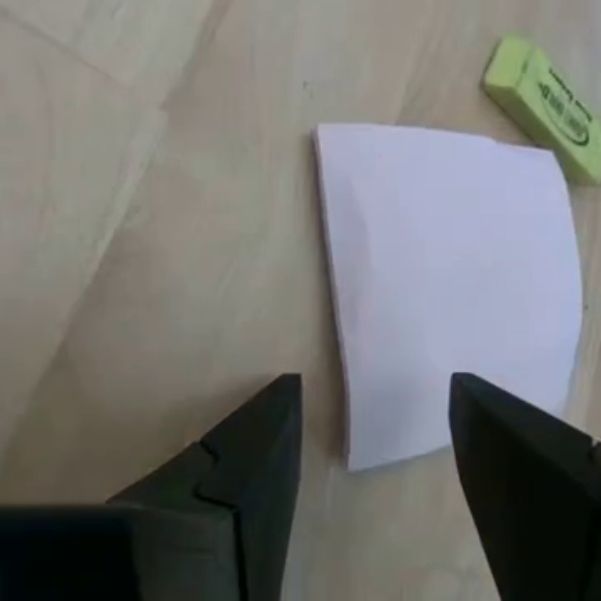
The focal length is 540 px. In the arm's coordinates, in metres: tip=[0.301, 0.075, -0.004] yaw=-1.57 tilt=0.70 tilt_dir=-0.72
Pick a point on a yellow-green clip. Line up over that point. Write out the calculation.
Yellow-green clip: pixel (545, 109)
Where the gripper would land: (352, 394)
Gap right in the picture ≈ 0.062 m
Gap up in the picture ≈ 0.079 m
Picture right, in the arm's axes = (cos(yaw), sin(yaw)) = (cos(-1.57), sin(-1.57)) = (0.001, -1.000)
Picture up, in the arm's axes = (-sin(yaw), cos(yaw)) = (1.000, 0.001)
Move = gap right × picture right + gap up × picture up = 0.062 × (0.001, -1.000) + 0.079 × (1.000, 0.001) = (0.079, -0.062) m
New position = tip + move = (0.301, 0.075) + (0.079, -0.062) = (0.380, 0.013) m
Distance to move = √(0.079² + (-0.062)²) = 0.100 m
Lined up already (within 0.02 m)? 0.100 ≥ 0.02, so no
